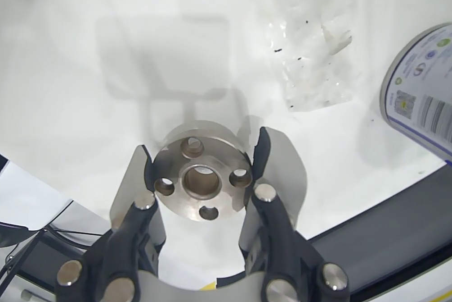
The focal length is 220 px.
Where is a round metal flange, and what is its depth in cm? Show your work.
Position in the image: (189, 184)
Edges: (155, 172), (251, 170)
Apparent size = √((251 - 155)² + (172 - 170)²) = 96 px
True size ≈ 5.1 cm
Distance = focal length × true size / apparent size = 220 × 5.1 / 96 = 11.7 cm
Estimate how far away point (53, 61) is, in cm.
11.2
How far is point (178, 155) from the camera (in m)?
0.11
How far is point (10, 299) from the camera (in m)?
1.23
